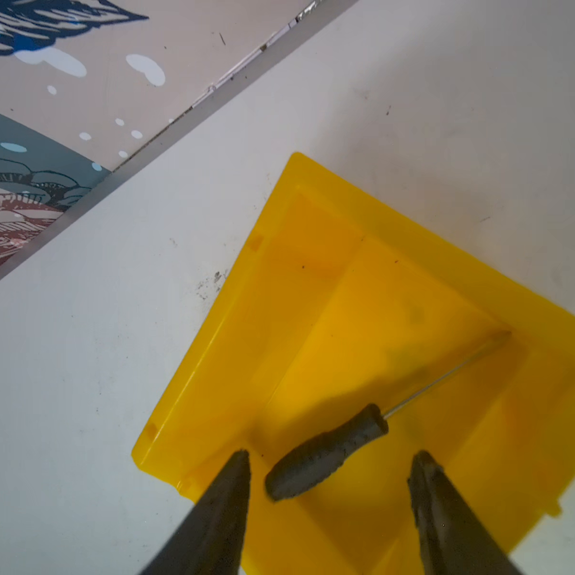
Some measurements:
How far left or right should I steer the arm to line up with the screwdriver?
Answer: 0.3 inches left
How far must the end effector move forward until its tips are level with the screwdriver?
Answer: 1.8 inches
